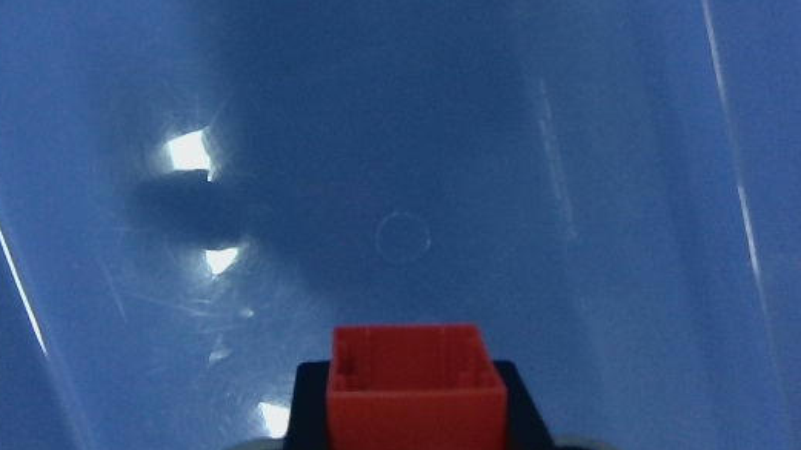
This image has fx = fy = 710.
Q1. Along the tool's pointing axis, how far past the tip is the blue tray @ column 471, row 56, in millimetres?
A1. 43 mm

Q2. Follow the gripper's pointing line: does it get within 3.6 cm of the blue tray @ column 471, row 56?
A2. no

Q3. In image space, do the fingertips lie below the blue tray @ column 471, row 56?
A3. yes

